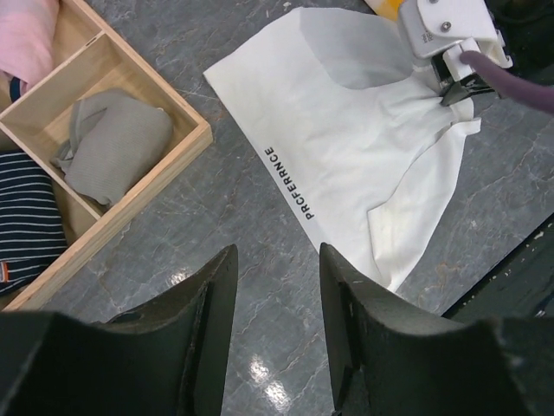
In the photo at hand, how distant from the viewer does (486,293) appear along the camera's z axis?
0.354 meters

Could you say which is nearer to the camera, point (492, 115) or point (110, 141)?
point (110, 141)

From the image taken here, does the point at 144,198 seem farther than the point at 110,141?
Yes

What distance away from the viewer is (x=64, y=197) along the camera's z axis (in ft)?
0.969

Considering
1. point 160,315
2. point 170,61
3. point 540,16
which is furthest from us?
point 170,61

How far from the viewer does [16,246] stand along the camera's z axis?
245mm

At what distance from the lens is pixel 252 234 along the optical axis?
325 millimetres

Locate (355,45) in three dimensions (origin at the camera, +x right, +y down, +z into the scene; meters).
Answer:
(0.077, -0.171, 0.352)

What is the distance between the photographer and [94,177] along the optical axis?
246mm

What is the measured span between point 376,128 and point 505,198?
16.4 cm

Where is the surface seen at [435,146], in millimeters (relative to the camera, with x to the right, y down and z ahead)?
(163, -67, 356)

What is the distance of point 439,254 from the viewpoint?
35.0 cm

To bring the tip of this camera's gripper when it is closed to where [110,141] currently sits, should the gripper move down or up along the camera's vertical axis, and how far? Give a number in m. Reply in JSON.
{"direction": "up", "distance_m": 0.070}

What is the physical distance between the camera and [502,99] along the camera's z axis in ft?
1.215

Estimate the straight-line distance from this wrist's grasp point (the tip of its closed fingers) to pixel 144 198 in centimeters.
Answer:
18.1

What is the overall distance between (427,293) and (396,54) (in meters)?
0.253

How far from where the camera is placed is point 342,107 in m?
0.345

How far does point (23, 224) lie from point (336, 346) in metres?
0.259

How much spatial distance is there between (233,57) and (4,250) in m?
0.252

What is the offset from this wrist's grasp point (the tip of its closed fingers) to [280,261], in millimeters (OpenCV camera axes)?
(0, 31, 178)

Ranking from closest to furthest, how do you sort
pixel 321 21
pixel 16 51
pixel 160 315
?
pixel 160 315 < pixel 16 51 < pixel 321 21

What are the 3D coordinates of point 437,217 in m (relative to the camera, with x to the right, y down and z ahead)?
(0.162, 0.008, 0.352)

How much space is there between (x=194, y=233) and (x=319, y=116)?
0.169 m

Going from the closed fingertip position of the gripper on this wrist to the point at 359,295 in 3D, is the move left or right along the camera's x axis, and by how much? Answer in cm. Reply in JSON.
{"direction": "right", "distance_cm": 2.2}

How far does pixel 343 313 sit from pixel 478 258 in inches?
12.95

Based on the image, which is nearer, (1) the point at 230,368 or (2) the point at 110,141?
(2) the point at 110,141

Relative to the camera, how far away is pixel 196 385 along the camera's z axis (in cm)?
7.6
